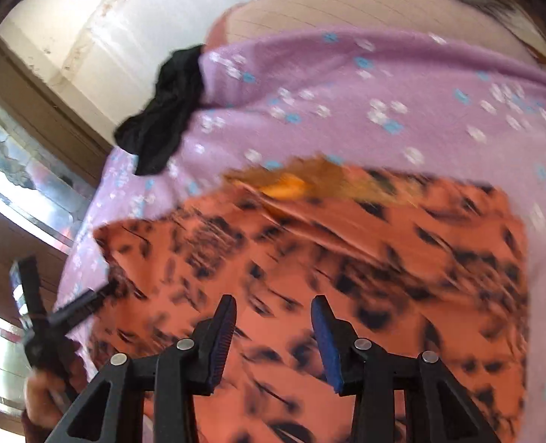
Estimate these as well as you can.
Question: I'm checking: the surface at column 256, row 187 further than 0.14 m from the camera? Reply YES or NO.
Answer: YES

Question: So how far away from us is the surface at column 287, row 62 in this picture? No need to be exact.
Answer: The camera sees the surface at column 287, row 62 at a depth of 32 cm.

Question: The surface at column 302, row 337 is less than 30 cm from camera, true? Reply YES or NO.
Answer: YES

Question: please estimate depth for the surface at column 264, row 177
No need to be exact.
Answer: The distance from the camera to the surface at column 264, row 177 is 26 cm.

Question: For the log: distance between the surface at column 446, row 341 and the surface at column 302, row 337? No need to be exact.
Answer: The surface at column 446, row 341 and the surface at column 302, row 337 are 10 cm apart.

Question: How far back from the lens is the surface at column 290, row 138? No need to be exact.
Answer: The surface at column 290, row 138 appears at a camera distance of 29 cm.

